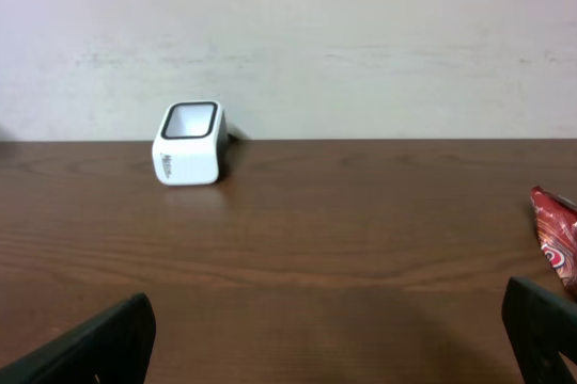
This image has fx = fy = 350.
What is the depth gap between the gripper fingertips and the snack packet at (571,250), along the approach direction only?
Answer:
8.1 inches
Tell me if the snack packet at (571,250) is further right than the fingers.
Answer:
yes
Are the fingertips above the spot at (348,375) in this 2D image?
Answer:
yes
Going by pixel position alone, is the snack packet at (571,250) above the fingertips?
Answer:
yes
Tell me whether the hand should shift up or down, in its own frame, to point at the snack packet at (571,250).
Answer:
down
